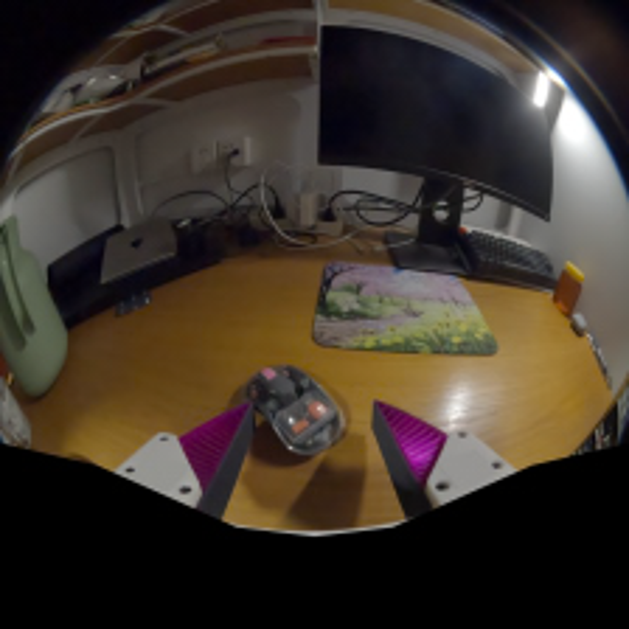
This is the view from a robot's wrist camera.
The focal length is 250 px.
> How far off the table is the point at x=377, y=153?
0.208m.
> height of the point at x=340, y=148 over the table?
0.210m.
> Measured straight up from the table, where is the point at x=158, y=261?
0.041m.
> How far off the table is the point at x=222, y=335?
0.000m.
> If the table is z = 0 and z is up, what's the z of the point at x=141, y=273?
0.033m.
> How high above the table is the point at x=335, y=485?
0.000m.
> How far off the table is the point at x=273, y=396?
0.029m.
